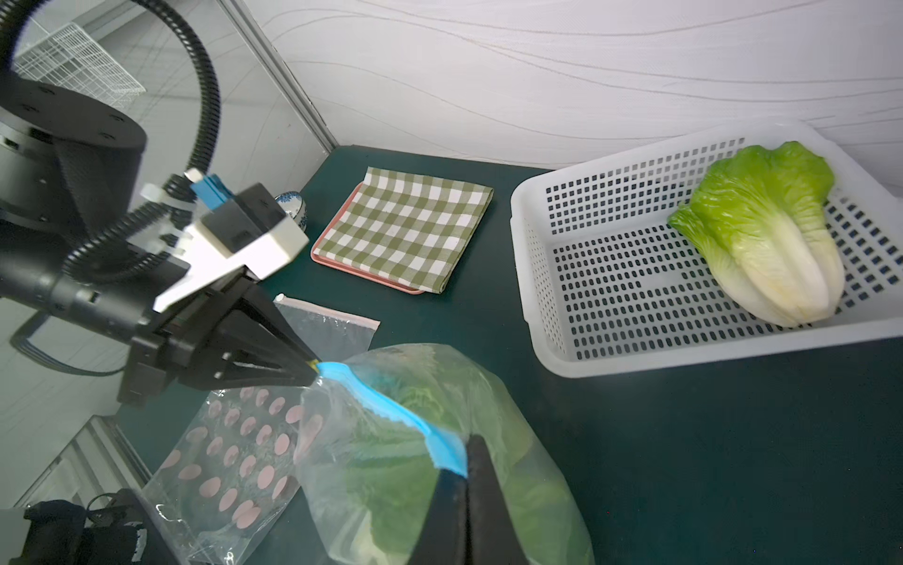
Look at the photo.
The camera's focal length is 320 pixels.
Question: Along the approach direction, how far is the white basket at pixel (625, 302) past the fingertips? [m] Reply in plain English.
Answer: Looks like 0.305 m.

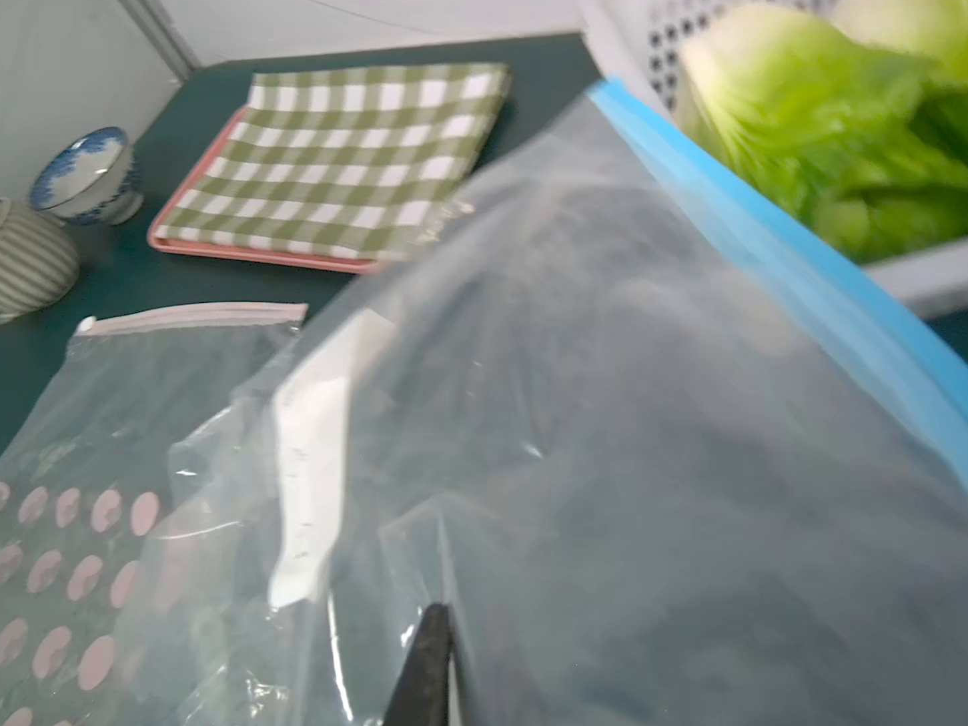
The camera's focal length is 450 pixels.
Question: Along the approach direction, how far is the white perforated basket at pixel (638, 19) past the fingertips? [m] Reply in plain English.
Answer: Looks like 0.297 m.

